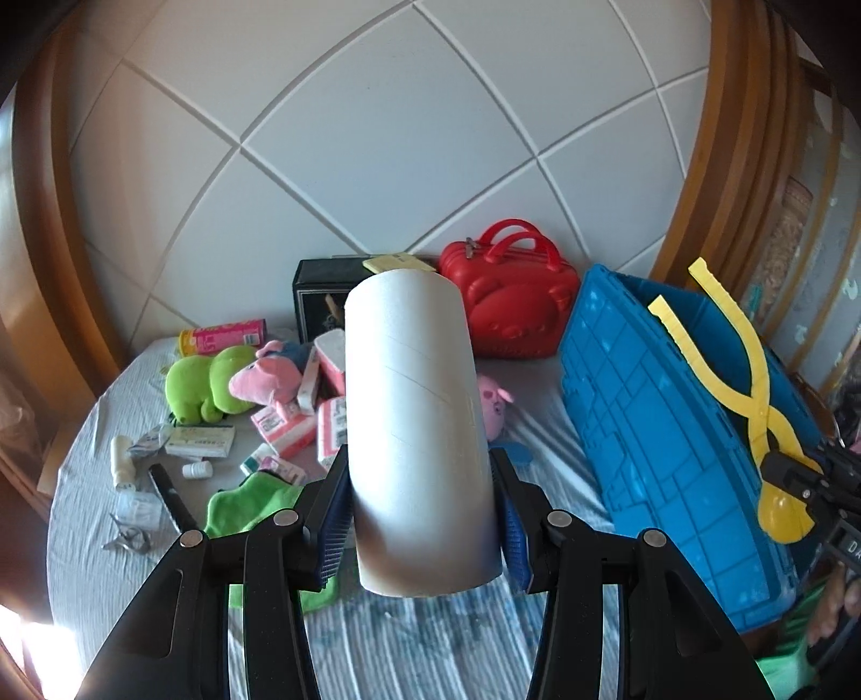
Q1. width of the white cardboard tube @ (420,467) more than 63 millimetres? Return JSON.
A1. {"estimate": false}

Q2. is the pink plush @ (494,397) left or right of the blue crate @ (671,457) in this picture? Return JSON.
A2. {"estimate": "left"}

Q3. To put the dark box @ (330,275) where the green plush @ (195,385) is, should it go right or left in the photo? Return JSON.
A3. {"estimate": "left"}

Q4. If the dark box @ (330,275) were pushed to the white cardboard tube @ (420,467), would it move closer to the viewer or farther from the viewer? Return JSON.
A4. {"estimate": "closer"}

Q5. What depth direction, closer to the camera or farther from it, takes the blue crate @ (671,457) to the red bear-faced bag @ (518,292)? Return JSON.
A5. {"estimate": "farther"}

Q6. With the red bear-faced bag @ (518,292) as reference, answer right or left: where is the blue crate @ (671,457) in the image? Return JSON.
A6. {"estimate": "right"}

Q7. Toward the pink plush @ (494,397): does the white cardboard tube @ (420,467) go closer to the camera or farther from the camera? Return JSON.
A7. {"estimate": "farther"}

